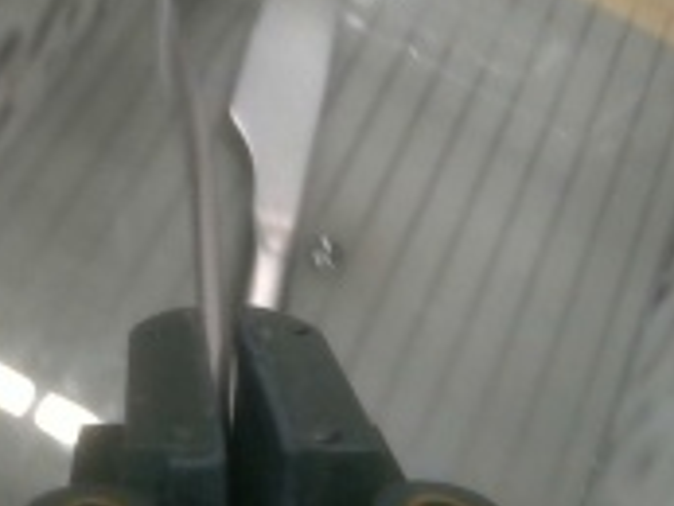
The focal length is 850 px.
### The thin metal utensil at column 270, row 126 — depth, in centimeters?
20.7

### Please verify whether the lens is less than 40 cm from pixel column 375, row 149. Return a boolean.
True

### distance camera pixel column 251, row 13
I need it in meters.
0.218

